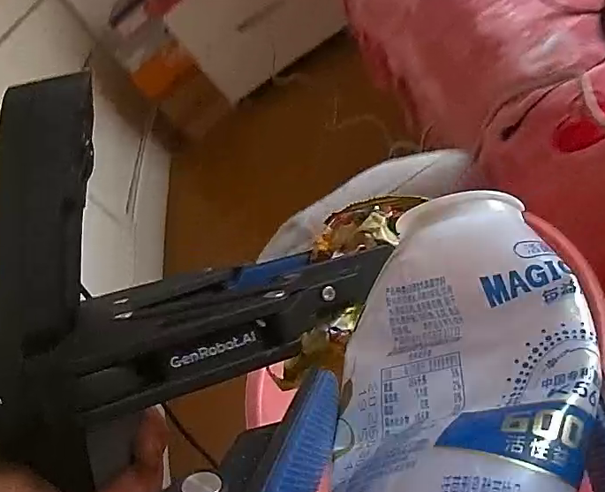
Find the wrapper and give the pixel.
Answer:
[360,223]

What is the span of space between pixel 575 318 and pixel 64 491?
173mm

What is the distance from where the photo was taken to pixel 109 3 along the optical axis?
1.859m

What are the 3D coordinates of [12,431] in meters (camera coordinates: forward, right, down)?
(0.143, -0.093, 0.054)

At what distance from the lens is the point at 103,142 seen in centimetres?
164.8

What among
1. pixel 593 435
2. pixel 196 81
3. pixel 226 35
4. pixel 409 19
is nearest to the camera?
pixel 593 435

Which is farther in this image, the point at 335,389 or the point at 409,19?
the point at 409,19

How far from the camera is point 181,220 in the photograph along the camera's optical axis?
1.657 meters

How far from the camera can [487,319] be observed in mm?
107

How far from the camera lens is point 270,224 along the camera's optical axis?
1356mm

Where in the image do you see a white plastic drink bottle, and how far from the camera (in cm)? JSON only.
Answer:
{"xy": [466, 391], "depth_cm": 9.9}

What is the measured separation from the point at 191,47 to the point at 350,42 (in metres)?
0.513

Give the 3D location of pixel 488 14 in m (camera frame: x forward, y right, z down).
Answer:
(0.495, 0.178, -0.238)

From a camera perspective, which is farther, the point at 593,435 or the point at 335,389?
the point at 335,389

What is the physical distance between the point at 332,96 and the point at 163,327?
4.772 ft

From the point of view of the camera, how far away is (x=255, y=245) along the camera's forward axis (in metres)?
1.344

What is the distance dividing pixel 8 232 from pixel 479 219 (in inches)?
5.15

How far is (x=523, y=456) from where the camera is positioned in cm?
8.3

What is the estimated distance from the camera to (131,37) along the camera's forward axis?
5.452 feet
